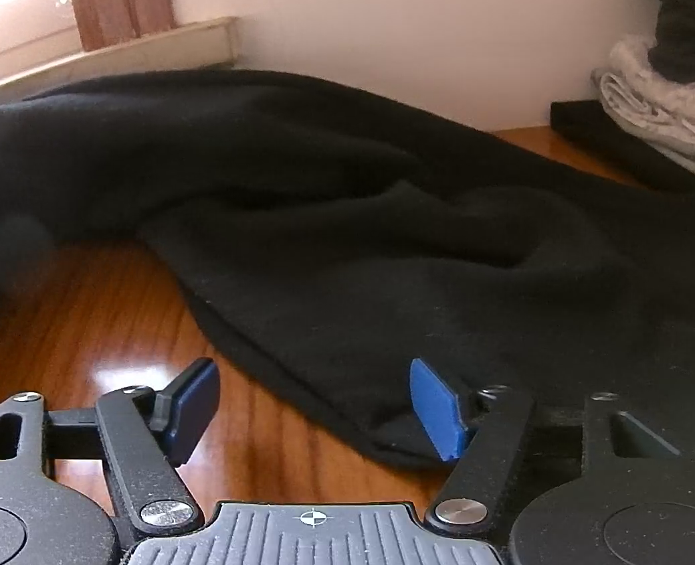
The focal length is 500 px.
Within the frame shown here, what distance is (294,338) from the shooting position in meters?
0.162

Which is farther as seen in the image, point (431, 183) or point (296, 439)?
point (431, 183)

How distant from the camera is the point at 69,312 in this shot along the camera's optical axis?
0.208 meters

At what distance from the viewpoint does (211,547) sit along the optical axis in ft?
0.164

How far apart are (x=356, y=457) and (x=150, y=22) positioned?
1.063 ft

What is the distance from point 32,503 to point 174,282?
0.579ft

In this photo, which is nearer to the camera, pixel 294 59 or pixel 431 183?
pixel 431 183

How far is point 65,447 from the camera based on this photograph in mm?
79

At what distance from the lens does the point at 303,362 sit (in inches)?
6.08

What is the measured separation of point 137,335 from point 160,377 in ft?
0.102

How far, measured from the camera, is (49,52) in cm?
31.7

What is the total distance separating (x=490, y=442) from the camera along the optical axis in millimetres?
75

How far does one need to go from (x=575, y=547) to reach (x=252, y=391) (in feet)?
0.403

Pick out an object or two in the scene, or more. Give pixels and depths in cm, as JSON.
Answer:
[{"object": "black garment", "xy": [407, 229], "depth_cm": 22.1}]

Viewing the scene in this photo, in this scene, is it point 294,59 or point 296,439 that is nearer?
point 296,439

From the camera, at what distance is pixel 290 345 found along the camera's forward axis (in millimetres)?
159

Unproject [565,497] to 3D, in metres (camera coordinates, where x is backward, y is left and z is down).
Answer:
(-0.059, -0.030, 0.030)

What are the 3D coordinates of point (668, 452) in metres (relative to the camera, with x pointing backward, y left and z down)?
(-0.069, -0.055, 0.030)
